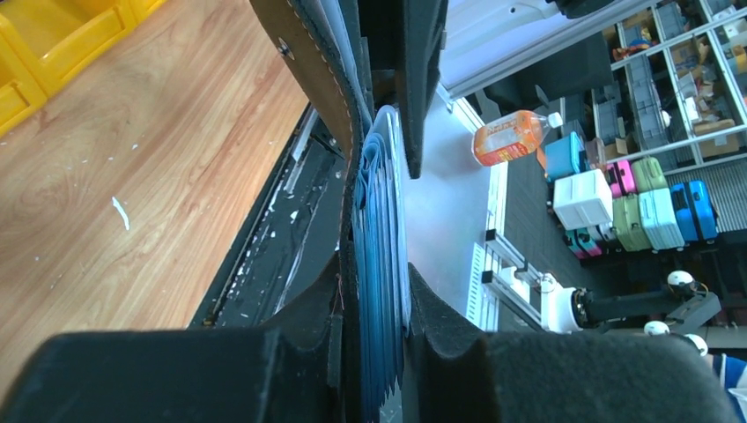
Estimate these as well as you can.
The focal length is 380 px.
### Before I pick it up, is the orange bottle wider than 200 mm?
nope

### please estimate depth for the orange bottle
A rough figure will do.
around 876 mm

